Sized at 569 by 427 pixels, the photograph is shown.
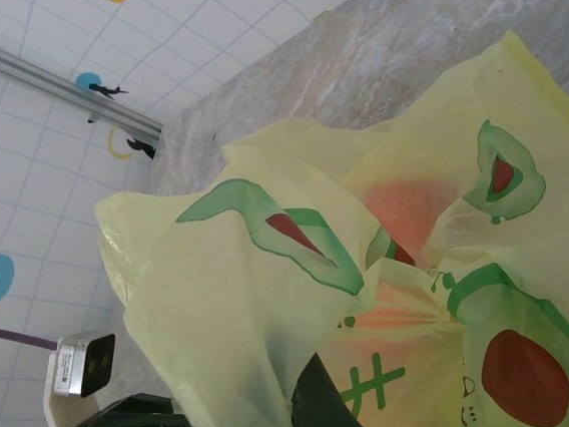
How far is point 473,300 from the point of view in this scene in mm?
209

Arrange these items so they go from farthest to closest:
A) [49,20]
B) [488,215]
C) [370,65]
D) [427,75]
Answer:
1. [49,20]
2. [370,65]
3. [427,75]
4. [488,215]

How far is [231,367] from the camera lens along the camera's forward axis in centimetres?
7.8

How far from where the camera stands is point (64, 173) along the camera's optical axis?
755mm

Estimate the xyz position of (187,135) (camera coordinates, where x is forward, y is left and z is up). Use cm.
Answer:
(70.3, 17.5, 14.0)

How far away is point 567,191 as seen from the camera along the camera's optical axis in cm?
22.2

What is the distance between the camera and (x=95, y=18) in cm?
57.8

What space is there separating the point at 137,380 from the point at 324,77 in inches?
19.11

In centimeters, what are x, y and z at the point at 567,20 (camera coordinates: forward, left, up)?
(25.3, -18.4, 12.6)

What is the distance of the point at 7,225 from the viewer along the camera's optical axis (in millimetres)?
682

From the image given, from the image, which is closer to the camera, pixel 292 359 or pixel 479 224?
pixel 292 359

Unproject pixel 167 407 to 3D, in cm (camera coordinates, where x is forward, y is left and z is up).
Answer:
(32.7, 9.7, -16.2)

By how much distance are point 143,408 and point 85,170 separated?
23.47 inches

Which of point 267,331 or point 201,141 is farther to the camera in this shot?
point 201,141

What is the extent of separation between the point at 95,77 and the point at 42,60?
0.305ft

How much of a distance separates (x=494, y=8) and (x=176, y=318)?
334 millimetres

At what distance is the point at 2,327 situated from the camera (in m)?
0.659

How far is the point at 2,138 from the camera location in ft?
2.270

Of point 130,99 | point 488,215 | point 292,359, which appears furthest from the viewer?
point 130,99

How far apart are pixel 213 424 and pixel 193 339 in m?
0.017

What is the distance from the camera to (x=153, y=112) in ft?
2.698

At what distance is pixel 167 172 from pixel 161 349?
2.220ft
